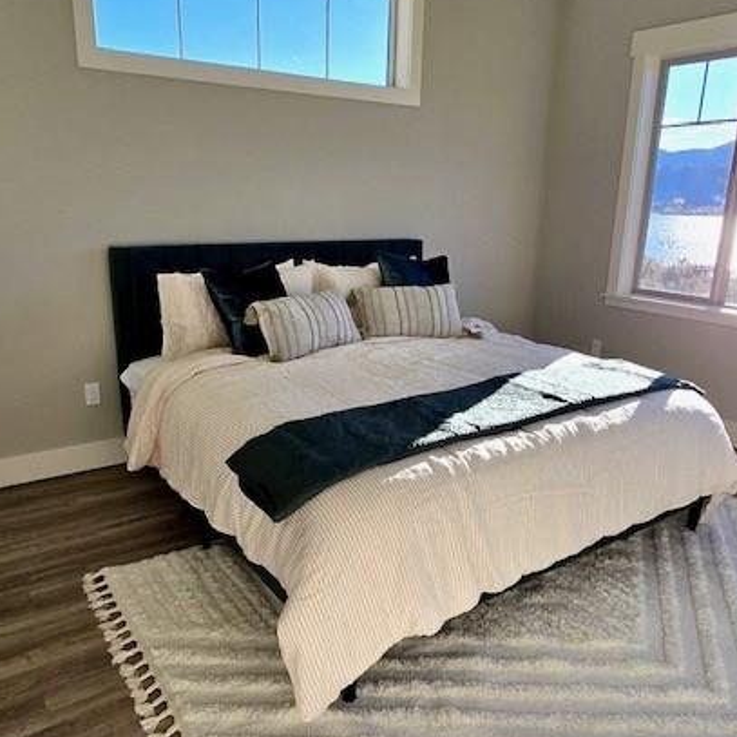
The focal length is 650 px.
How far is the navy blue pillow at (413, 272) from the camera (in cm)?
356.1
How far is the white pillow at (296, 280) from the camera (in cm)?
331.2
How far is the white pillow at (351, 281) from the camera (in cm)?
345.4
